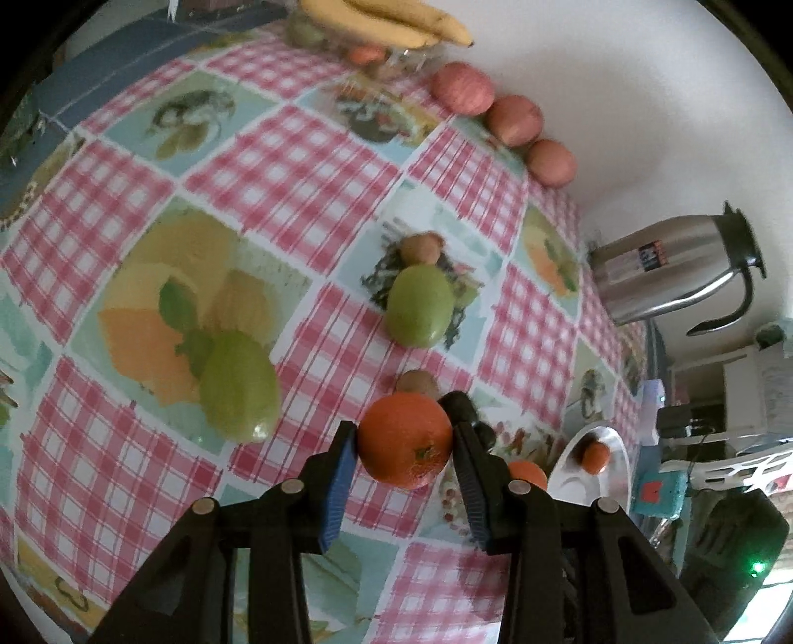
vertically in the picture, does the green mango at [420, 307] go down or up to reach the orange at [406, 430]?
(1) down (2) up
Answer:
(1) down
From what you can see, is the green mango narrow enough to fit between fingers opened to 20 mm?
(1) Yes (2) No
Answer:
(2) No
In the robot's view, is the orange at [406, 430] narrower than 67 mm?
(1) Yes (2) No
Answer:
(1) Yes
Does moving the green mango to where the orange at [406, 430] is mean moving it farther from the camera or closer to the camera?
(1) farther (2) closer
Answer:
(2) closer
